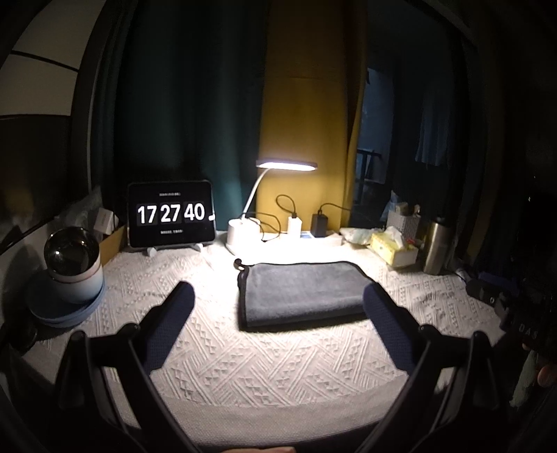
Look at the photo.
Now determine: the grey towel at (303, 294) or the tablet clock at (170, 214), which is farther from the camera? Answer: The tablet clock.
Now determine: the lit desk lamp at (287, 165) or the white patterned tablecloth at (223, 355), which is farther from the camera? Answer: The lit desk lamp.
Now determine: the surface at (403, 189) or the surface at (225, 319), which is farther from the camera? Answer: The surface at (403, 189).
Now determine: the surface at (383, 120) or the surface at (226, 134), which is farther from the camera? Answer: The surface at (383, 120).
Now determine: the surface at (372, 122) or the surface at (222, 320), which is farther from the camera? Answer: The surface at (372, 122).
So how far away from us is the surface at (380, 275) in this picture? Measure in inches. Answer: 19.6 inches.
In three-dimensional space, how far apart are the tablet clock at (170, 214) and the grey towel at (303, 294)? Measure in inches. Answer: 15.7 inches.
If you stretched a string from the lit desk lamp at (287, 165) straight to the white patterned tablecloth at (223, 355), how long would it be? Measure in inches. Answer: 14.6 inches.
